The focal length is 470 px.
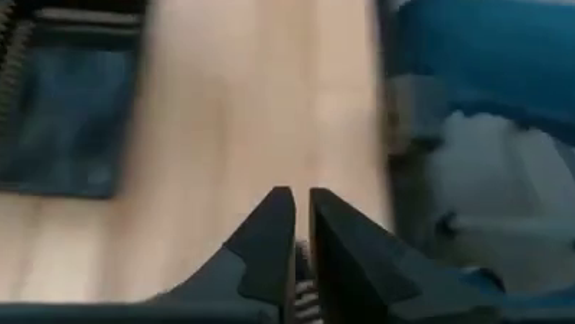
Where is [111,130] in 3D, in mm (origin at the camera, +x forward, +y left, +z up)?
(315, 122, 22)

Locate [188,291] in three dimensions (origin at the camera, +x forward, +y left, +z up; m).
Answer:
(0.061, 0.013, -0.017)

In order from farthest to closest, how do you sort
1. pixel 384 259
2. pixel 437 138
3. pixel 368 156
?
pixel 368 156, pixel 437 138, pixel 384 259

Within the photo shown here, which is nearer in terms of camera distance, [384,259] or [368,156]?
[384,259]

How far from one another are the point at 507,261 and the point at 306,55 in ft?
2.840

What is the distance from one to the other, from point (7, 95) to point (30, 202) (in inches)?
2.99

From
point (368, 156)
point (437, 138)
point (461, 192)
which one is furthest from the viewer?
point (461, 192)

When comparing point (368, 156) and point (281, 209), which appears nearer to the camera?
point (281, 209)

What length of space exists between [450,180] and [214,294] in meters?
1.109

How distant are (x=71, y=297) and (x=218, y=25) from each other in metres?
0.216

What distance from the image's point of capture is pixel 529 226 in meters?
1.029

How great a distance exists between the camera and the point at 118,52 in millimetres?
335

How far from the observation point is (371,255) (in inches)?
2.86

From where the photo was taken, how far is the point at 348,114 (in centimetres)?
33.5

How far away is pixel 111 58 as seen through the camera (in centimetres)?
33.3

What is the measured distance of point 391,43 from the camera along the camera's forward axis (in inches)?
14.16

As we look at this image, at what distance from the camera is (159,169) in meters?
0.311

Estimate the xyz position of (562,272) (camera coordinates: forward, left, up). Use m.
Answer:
(1.029, -0.572, -0.230)

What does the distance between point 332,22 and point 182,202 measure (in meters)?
0.179

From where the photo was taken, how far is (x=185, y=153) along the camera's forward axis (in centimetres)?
31.6

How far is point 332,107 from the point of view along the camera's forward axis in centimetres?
33.6

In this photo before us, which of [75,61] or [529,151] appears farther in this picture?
[529,151]

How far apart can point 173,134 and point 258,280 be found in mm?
268
